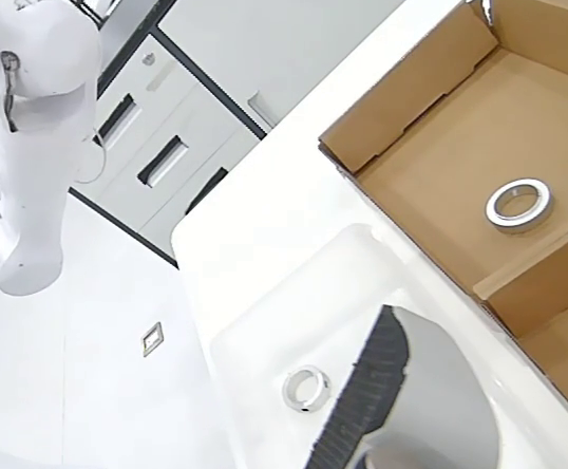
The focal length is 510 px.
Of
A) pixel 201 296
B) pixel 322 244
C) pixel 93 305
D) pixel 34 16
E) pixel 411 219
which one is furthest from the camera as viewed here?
pixel 93 305

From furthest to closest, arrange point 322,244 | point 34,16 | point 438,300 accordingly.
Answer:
point 322,244
point 438,300
point 34,16

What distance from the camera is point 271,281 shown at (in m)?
0.709

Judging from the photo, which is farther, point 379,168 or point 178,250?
point 178,250

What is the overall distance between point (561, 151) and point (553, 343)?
0.195 metres

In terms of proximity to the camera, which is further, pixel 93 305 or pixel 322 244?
pixel 93 305

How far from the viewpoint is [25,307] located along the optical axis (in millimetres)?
3574

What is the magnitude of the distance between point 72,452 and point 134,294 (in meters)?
0.896

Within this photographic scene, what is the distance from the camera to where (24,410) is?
2684mm

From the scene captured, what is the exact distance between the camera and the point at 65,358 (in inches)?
108.95

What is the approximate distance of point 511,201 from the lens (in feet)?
1.803

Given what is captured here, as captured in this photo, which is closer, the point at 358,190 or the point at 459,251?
the point at 459,251

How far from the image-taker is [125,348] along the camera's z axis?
240.6 cm

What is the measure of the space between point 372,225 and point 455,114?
15.2cm

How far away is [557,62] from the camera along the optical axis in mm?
607

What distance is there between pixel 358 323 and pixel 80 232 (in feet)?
11.430

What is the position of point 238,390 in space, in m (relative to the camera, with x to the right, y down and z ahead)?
(-0.059, 0.192, 0.621)

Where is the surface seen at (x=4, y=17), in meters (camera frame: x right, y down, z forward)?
(-0.226, -0.181, 0.398)

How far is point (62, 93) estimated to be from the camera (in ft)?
1.482

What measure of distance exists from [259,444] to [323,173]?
1.266 feet

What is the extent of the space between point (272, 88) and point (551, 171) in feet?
2.106

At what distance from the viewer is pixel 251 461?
54.0 centimetres

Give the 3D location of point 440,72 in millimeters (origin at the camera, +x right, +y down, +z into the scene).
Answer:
(167, -180, 679)
